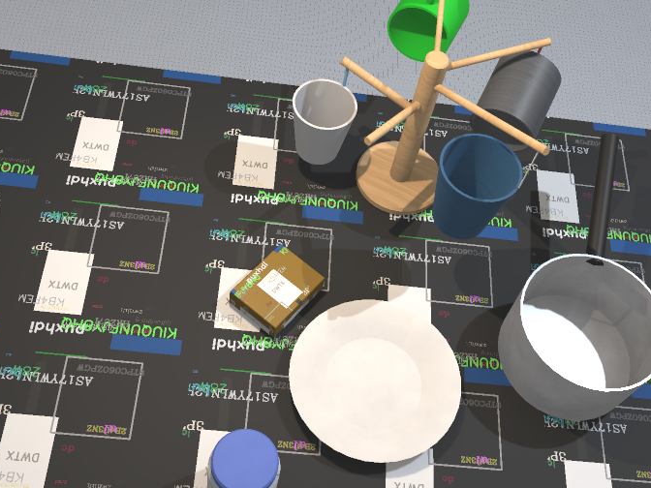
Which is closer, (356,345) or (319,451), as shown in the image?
(319,451)

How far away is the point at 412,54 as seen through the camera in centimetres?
114.3

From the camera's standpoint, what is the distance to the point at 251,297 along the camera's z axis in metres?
1.016

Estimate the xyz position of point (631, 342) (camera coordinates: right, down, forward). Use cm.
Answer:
(36.7, 11.8, 105.8)

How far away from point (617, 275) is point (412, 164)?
283mm

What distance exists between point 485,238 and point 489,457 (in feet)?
0.946

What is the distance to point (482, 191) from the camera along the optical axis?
39.50 inches

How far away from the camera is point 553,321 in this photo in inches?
42.33

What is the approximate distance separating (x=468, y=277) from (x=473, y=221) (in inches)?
6.46

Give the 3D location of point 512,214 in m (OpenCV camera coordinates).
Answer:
(0.246, -0.039, 1.157)

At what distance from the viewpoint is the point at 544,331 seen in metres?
1.067

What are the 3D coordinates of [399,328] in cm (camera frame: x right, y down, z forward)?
(8.7, 9.9, 103.6)

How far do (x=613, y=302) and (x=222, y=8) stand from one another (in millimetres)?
1484

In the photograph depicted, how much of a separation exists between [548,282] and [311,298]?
11.27 inches

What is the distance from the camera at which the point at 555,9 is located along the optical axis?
2396 mm

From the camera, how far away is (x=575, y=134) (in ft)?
4.082

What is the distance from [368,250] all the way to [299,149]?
151 millimetres

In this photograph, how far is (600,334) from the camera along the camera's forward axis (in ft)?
3.523

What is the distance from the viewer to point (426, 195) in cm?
113.9
